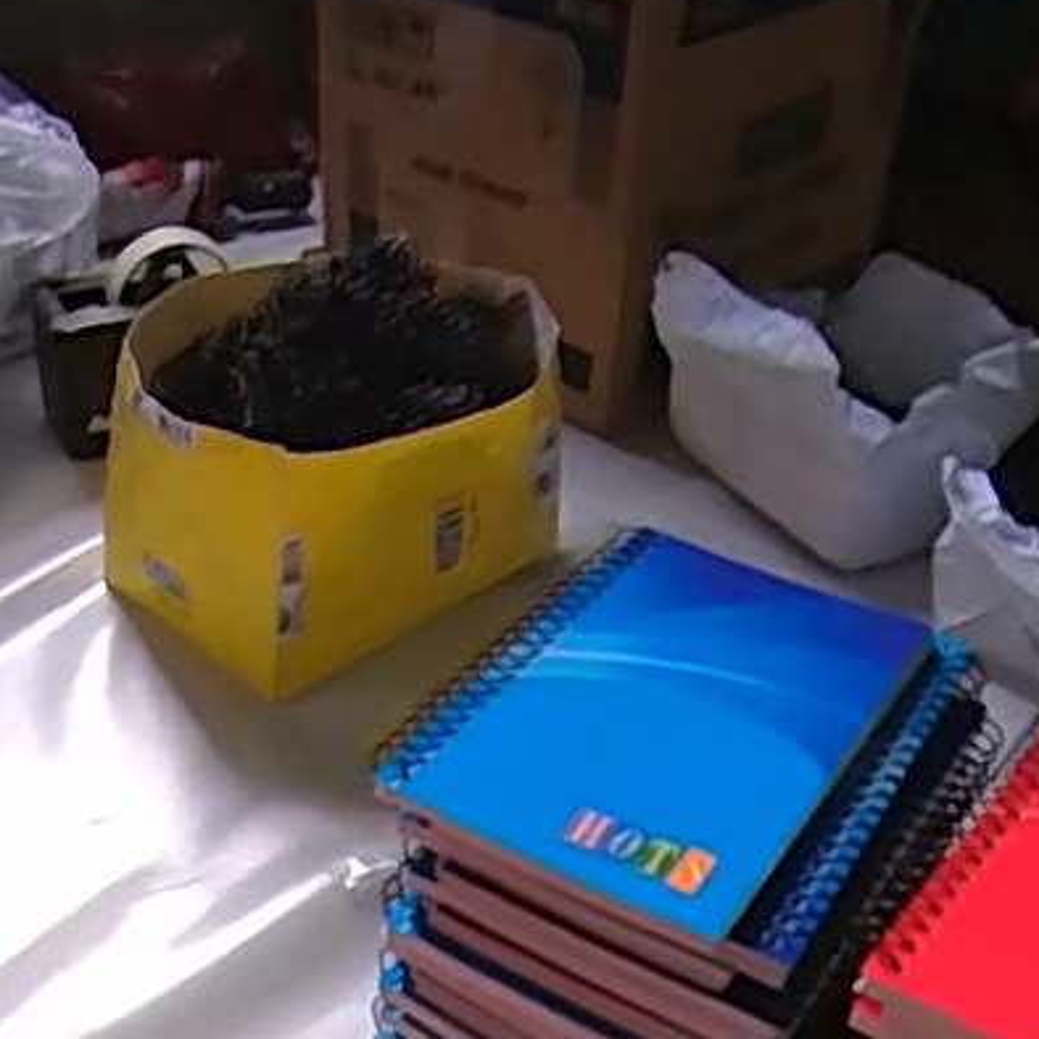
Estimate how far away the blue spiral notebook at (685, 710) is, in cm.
36.3
